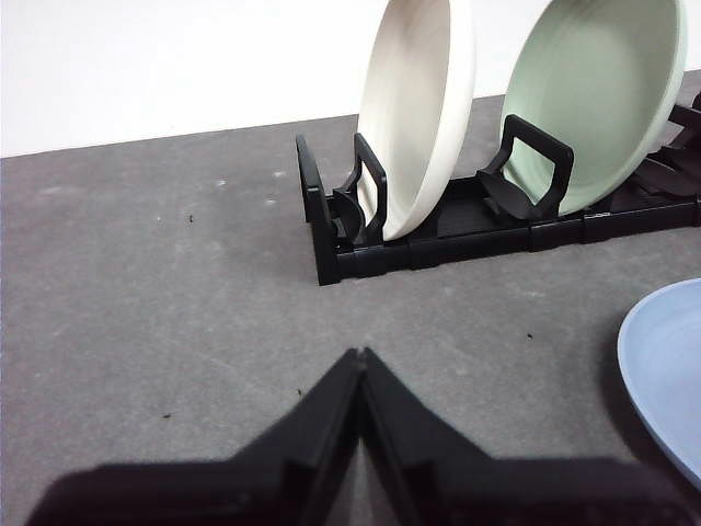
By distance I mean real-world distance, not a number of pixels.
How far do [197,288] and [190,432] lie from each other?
0.446ft

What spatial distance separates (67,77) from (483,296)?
605 millimetres

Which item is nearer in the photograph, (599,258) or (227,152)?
(599,258)

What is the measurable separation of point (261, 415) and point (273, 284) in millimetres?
125

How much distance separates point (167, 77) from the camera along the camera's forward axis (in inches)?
26.20

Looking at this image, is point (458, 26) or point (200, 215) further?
point (200, 215)

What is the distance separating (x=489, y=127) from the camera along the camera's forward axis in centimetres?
65.1

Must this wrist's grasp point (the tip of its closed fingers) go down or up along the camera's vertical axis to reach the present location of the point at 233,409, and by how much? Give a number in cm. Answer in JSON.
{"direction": "down", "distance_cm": 5.1}

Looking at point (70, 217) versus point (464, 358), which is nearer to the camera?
point (464, 358)

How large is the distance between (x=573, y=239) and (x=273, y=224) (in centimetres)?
25.8

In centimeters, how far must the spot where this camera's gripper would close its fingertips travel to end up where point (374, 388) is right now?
2.0

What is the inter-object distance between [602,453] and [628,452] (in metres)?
0.012

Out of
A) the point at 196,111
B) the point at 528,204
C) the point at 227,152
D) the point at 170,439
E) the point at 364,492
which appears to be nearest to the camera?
the point at 364,492

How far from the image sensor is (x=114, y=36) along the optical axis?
62.7 cm

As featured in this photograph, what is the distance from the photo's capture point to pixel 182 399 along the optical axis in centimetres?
28.4

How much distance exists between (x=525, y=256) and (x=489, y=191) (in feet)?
0.282

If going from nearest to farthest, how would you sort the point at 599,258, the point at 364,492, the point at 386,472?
the point at 386,472 → the point at 364,492 → the point at 599,258

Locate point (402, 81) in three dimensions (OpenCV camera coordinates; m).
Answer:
(0.038, -0.156, 0.428)

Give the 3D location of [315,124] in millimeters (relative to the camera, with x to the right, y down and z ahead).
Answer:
(-61, -199, 710)

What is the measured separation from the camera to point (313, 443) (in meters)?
0.083

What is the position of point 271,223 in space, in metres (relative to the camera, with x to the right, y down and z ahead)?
(-0.081, -0.038, 0.462)

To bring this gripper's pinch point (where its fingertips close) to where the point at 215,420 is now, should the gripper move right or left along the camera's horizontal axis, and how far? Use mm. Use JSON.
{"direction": "left", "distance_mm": 79}

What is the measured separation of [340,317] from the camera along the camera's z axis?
13.29 inches

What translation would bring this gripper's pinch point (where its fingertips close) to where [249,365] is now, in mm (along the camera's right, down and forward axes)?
(-68, 33, 181)

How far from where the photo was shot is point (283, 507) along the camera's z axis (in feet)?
0.182

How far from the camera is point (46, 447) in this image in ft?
0.861

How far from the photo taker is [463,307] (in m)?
0.339
